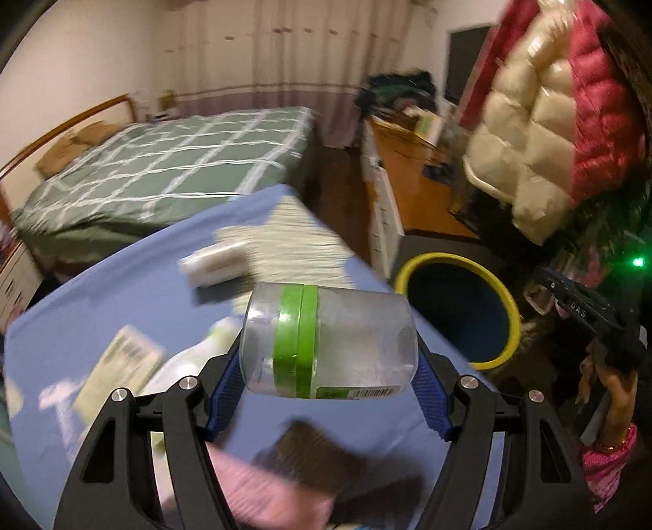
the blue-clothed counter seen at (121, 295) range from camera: 10.8 inches
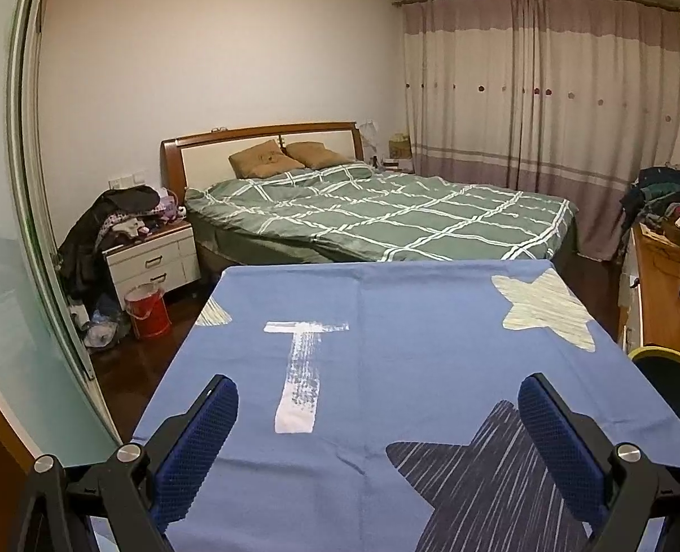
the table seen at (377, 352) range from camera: 16.8 inches
